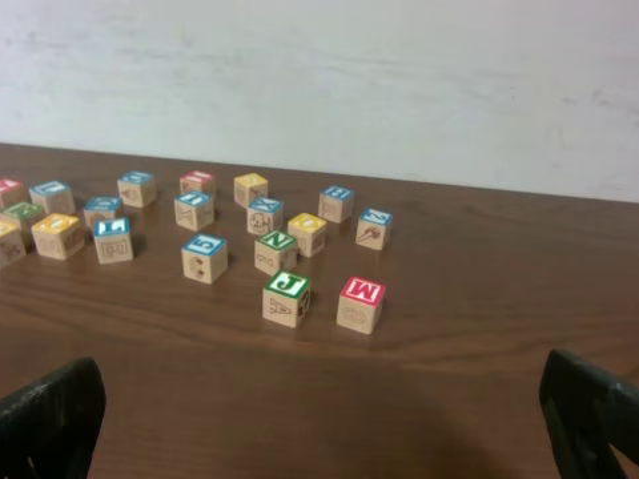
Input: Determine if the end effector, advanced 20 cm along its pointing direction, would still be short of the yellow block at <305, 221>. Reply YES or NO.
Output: YES
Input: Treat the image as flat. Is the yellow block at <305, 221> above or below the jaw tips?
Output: above
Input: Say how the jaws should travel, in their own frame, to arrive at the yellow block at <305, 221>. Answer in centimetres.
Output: 1.1 cm left; 9.5 cm down; 33.0 cm forward
